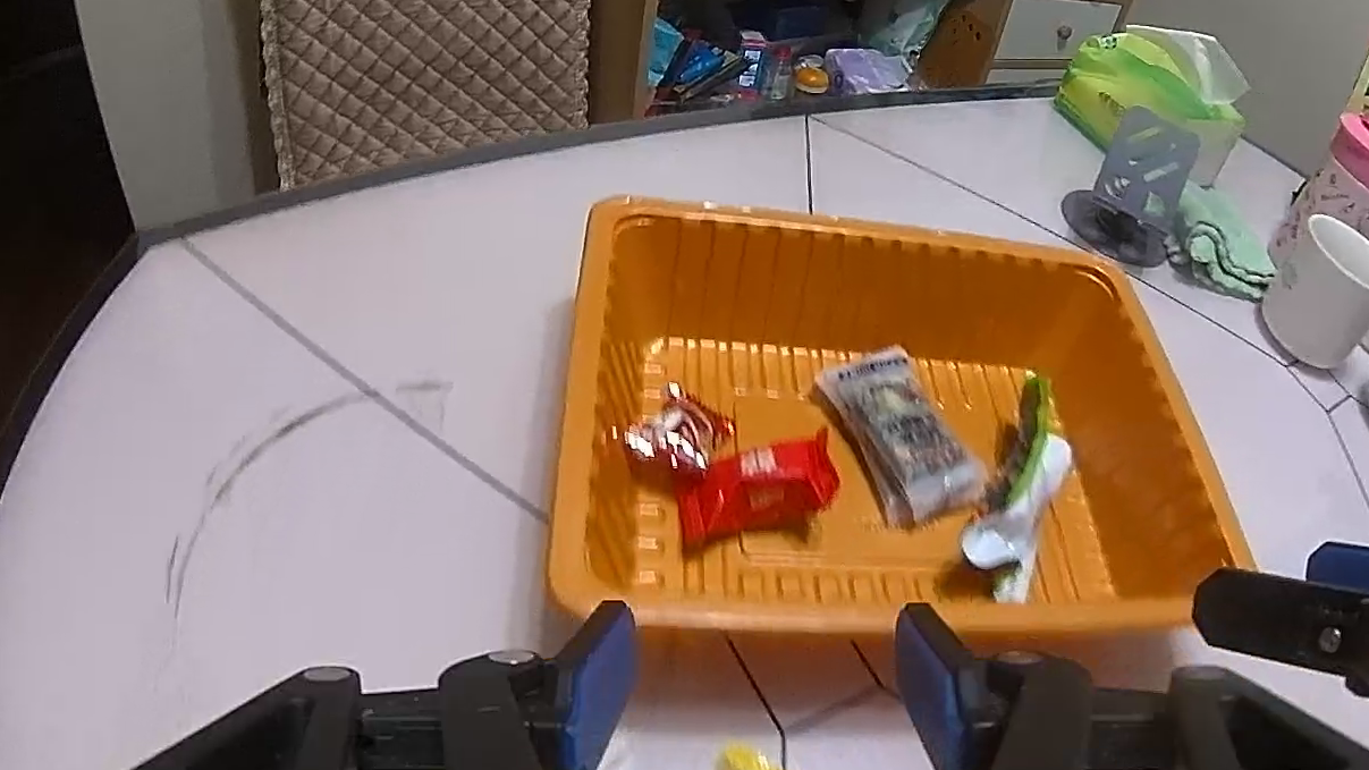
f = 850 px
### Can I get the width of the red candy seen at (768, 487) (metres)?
0.03 meters

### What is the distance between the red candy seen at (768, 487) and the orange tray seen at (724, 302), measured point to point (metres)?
0.12 meters

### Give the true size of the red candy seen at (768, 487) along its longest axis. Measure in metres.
0.07 meters

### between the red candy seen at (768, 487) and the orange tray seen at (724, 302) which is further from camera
the orange tray

